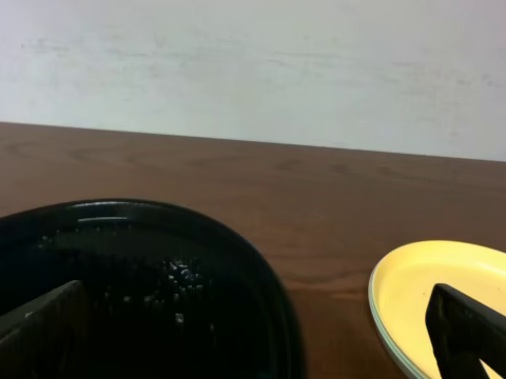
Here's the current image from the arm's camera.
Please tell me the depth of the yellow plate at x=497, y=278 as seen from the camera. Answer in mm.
Roughly 331 mm
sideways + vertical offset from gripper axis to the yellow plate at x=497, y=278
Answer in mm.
Right 236 mm, then down 146 mm
